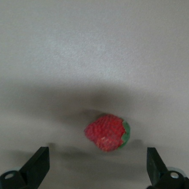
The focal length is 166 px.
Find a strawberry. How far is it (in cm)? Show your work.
Location: (107, 133)
Endpoints: (96, 120), (124, 145)
Size in the image = sqrt((124 - 96)^2 + (145 - 120)^2) = 38 px
Real size: about 3.2 cm
Distance from the camera = focal length * real size / size in the image = 166 * 3.2 / 38 = 14.0 cm
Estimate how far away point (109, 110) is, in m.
0.153
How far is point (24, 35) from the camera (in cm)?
14.1
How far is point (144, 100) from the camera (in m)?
0.156
